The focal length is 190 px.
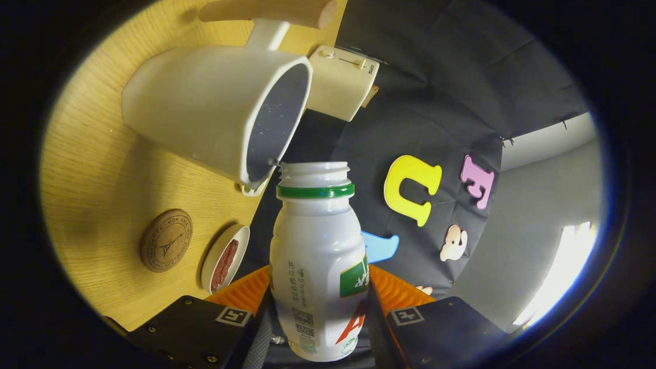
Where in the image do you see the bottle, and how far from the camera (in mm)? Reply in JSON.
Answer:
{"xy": [318, 263], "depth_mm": 84}

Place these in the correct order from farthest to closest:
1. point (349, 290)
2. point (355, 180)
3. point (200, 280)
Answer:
point (355, 180), point (200, 280), point (349, 290)

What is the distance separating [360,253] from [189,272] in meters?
0.323

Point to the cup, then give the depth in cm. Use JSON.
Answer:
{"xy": [218, 109], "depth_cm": 5.6}

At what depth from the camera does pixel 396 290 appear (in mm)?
94

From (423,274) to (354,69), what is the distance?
3.445 ft

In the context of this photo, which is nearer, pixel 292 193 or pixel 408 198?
pixel 292 193

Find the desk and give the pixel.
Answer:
(95, 163)

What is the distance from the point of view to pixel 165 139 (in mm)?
64

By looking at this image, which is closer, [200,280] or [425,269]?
[200,280]

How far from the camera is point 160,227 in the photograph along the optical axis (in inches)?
5.39

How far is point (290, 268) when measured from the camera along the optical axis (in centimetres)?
8.7

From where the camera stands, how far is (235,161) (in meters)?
0.066

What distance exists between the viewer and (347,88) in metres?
0.387

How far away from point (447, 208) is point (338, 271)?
1005 mm

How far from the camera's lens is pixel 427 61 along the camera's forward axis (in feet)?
2.367

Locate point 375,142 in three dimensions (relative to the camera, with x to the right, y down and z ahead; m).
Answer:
(0.211, -0.212, 0.823)

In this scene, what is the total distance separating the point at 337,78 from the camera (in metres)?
0.366

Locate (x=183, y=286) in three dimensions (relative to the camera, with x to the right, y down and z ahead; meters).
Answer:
(-0.250, 0.202, 0.215)

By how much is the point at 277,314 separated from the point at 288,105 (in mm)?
164
